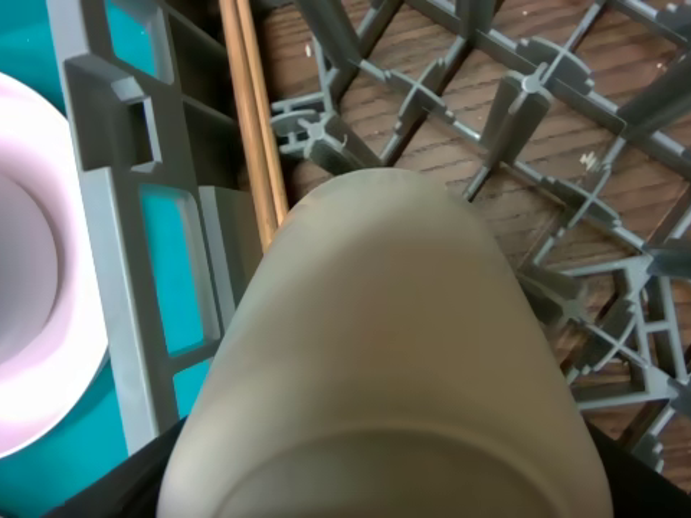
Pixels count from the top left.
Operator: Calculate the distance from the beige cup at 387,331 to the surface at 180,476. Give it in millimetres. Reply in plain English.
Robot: The straight-line distance between the beige cup at 387,331 and the surface at 180,476 is 34 millimetres.
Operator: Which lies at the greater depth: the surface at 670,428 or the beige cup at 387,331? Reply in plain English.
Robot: Depth comparison of the surface at 670,428 and the beige cup at 387,331: the farther is the surface at 670,428.
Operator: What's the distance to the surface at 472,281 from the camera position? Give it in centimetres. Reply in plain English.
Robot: The surface at 472,281 lies at roughly 7.7 centimetres from the camera.
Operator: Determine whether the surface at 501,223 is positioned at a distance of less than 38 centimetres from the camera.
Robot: Yep
